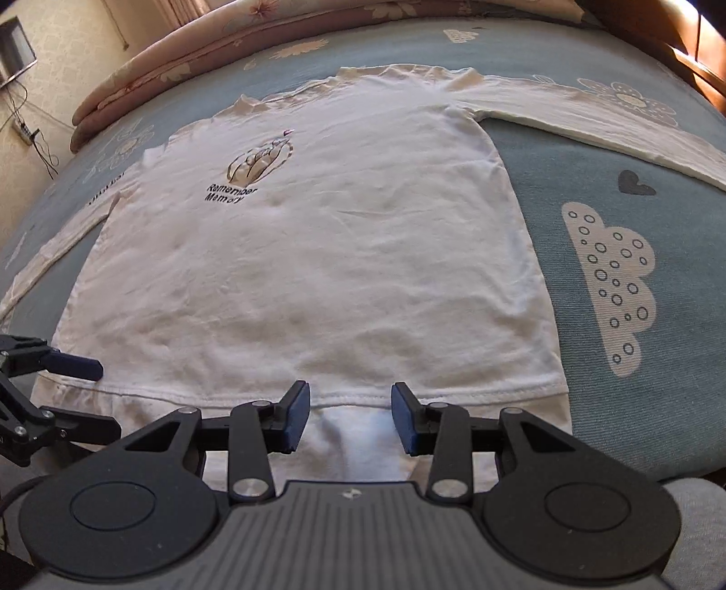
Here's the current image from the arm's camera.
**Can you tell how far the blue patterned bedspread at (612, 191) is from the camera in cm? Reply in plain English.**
Its depth is about 20.3cm.

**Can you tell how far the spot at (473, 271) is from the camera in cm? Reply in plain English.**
Its depth is about 19.5cm.

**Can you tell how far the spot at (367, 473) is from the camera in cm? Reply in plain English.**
Its depth is about 15.1cm.

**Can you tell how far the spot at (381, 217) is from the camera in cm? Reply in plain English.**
Its depth is about 23.9cm.

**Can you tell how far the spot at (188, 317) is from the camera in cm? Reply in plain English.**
Its depth is about 23.6cm.

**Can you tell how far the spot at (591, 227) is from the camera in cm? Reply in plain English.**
Its depth is about 19.3cm.

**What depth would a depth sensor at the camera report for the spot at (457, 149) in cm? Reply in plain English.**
Depth: 26.2cm.

